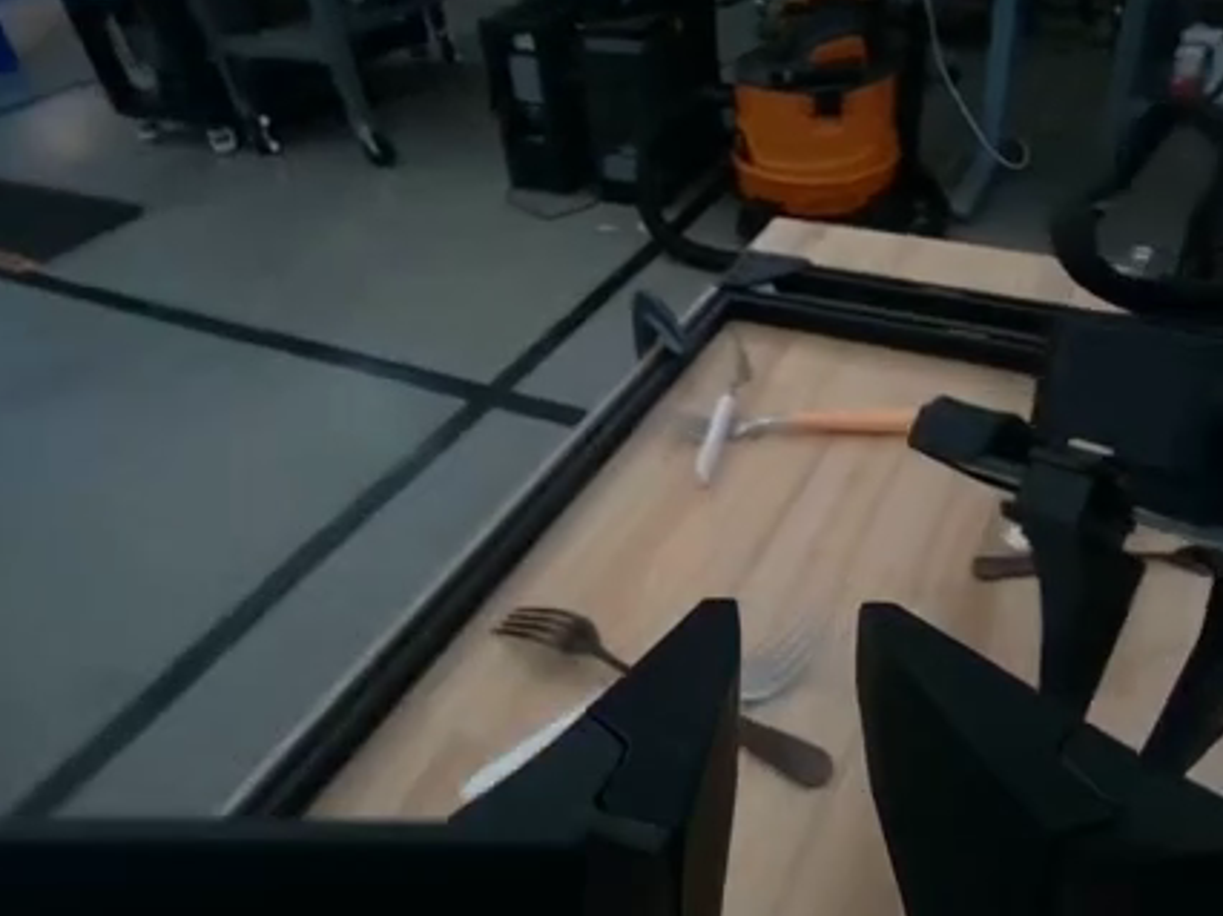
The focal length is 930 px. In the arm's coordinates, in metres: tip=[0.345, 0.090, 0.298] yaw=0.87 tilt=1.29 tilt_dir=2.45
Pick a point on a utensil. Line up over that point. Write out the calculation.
Utensil: at (555, 627)
Spot straight below the gripper: below the picture
Gap right in the picture ≈ -0.118 m
Gap up in the picture ≈ 0.290 m
Picture right, in the arm's axes = (cos(yaw), sin(yaw)) = (cos(0.87), sin(0.87)) = (0.645, 0.764)
Picture up, in the arm's axes = (-sin(yaw), cos(yaw)) = (-0.764, 0.645)
Move = gap right × picture right + gap up × picture up = -0.118 × (0.645, 0.764) + 0.290 × (-0.764, 0.645) = (-0.298, 0.097) m
New position = tip + move = (0.345, 0.090) + (-0.298, 0.097) = (0.047, 0.187) m
Distance to move = √((-0.298)² + 0.097²) = 0.313 m
Already lined up (within 0.02 m)? 0.313 ≥ 0.02, so no
